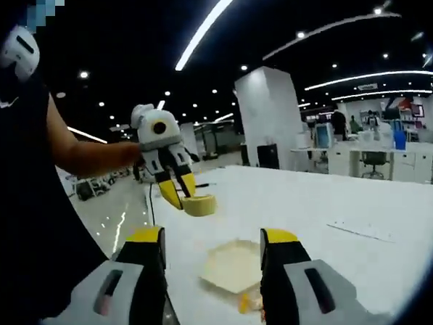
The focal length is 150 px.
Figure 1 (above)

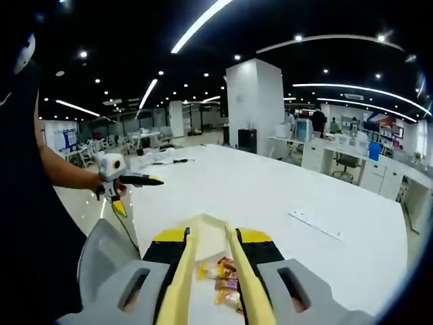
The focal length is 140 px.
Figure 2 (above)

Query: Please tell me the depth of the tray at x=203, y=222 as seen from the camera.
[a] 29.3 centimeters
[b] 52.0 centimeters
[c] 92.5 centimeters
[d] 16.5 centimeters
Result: [b]
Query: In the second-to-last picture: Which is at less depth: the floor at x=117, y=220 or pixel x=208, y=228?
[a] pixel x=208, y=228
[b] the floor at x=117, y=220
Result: [a]
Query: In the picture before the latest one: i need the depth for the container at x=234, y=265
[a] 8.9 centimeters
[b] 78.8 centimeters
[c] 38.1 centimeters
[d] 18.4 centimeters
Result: [c]
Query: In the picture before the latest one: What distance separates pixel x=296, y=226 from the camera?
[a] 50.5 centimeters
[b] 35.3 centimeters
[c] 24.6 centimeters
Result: [a]
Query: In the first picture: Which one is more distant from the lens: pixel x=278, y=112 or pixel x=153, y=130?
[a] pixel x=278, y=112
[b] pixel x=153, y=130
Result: [a]
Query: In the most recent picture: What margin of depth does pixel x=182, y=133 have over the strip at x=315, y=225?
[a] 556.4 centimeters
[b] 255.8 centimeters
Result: [a]
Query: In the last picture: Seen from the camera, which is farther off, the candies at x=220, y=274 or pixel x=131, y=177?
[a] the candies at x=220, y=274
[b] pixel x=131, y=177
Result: [b]
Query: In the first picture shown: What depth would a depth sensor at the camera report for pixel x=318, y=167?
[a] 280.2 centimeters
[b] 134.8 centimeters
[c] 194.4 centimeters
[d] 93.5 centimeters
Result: [a]
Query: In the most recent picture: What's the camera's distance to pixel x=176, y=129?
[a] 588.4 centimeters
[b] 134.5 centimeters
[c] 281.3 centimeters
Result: [a]
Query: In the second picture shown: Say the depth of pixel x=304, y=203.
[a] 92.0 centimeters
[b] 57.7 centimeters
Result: [b]
